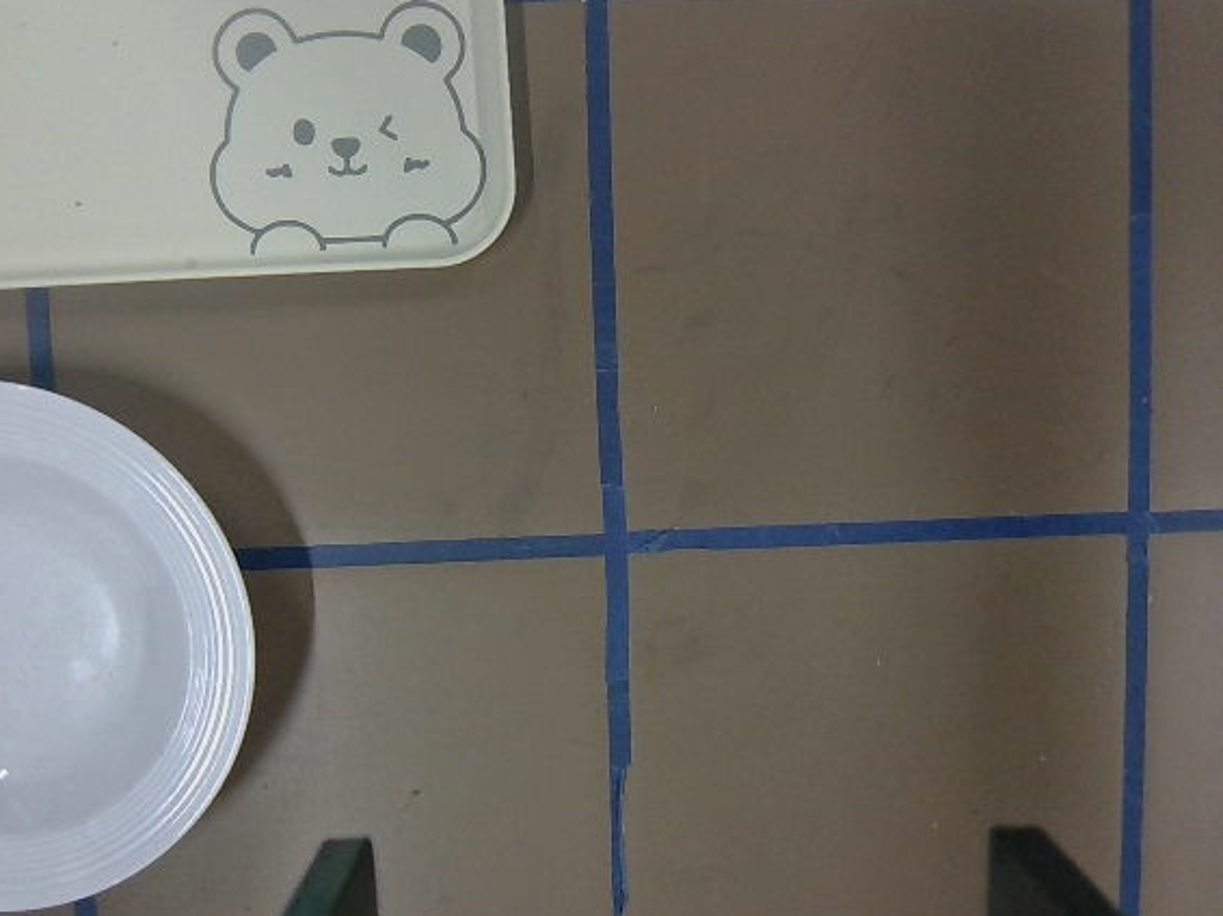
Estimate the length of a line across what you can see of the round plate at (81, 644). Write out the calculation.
Actual size ≈ 21.4 cm
Opposite edges: (78, 405), (78, 897)
Size in the image = 897 - 405 = 492 px
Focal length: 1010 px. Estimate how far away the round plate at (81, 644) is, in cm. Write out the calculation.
Distance from the camera = focal length · actual size / size in the image = 1010 · 21.4 / 492 = 43.9 cm
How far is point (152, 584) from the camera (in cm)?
43.6
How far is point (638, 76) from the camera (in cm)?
43.3
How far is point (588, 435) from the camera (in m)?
0.450
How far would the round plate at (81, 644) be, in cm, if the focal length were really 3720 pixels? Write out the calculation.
Distance from the camera = focal length · actual size / size in the image = 3720 · 21.4 / 492 = 161.8 cm
